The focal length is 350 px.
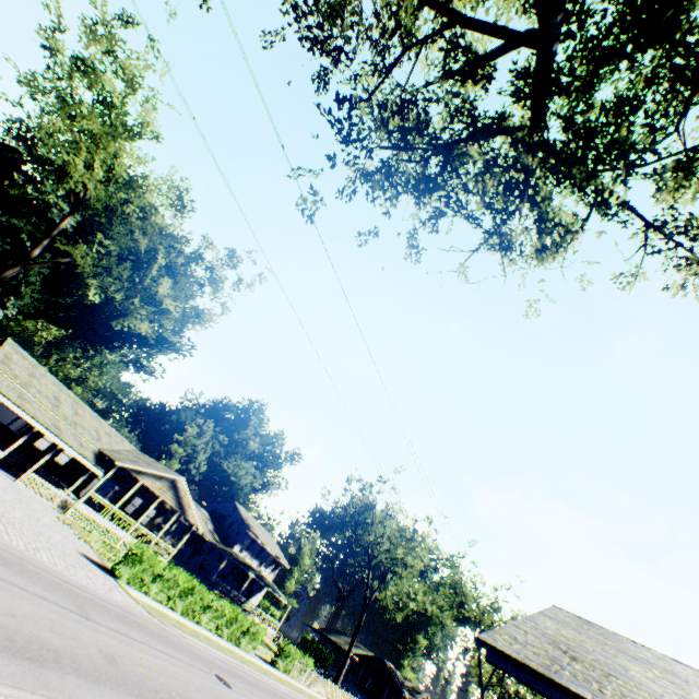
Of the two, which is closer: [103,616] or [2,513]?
[103,616]

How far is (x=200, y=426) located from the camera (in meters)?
64.8

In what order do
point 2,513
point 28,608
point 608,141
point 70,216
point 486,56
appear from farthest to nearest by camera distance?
1. point 70,216
2. point 2,513
3. point 28,608
4. point 608,141
5. point 486,56

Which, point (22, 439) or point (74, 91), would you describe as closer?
point (74, 91)

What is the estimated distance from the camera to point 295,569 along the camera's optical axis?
241 ft

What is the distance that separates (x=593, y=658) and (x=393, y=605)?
49085 mm

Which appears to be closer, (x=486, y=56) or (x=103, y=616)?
(x=486, y=56)

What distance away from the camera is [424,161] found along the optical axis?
25.1ft

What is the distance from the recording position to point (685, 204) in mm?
7469

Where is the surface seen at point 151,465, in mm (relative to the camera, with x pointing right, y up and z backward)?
(-17565, -10307, -30969)

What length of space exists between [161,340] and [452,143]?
61.7m

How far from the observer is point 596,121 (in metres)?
6.46

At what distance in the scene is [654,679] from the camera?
172 inches

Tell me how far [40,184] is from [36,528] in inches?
1578

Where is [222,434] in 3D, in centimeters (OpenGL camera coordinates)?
(-2426, -1614, -6662)

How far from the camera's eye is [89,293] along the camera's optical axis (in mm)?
18609

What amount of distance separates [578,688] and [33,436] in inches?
1442

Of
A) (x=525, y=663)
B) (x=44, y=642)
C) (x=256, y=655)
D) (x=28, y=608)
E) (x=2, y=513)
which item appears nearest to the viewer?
(x=525, y=663)

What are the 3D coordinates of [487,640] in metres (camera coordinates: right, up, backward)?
(1.35, -2.84, -3.41)

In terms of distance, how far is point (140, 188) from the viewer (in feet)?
67.4

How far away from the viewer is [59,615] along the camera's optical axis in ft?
35.7

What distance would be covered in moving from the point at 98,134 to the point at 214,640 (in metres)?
31.2

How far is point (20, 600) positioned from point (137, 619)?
24.3ft
